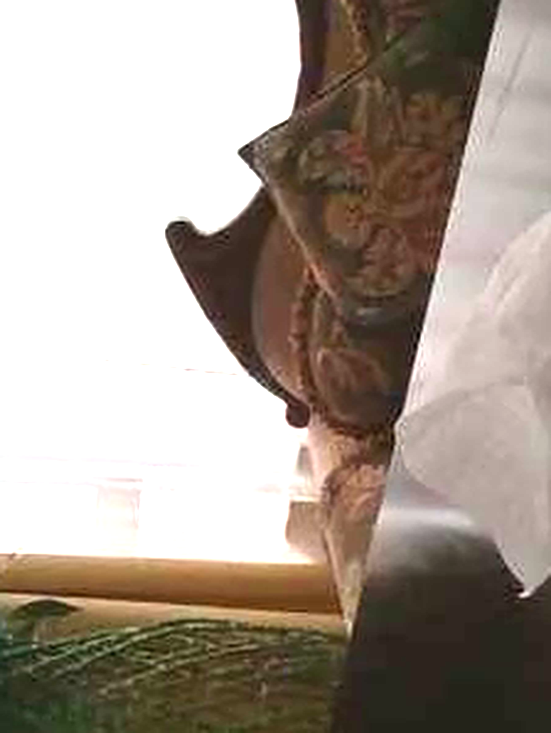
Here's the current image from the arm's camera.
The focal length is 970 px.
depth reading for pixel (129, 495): 2.63 m
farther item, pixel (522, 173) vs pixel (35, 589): pixel (35, 589)
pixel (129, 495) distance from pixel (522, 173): 2.40 m
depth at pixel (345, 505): 1.47 m
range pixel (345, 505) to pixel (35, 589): 1.38 m
